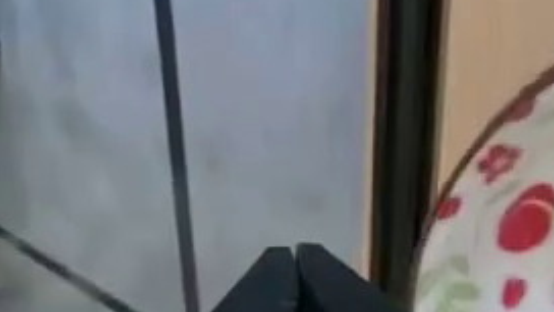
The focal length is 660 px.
| depth order the surface at (188, 92) vs the surface at (392, 202) - farther | surface at (188, 92) |
| the surface at (86, 72) z distance from camera (m) | 1.94 |
| deeper object, the surface at (5, 17) vs the surface at (333, 168) | surface at (5, 17) |
| the surface at (227, 141) z-depth (m) | 1.61 |
| sensor-to-surface at (78, 233) distance (m) | 2.26 |
| Distance (the surface at (188, 92), the surface at (86, 72)) (m) | 0.46 |
| the surface at (5, 17) to the surface at (78, 233) dist (m) | 0.78 |
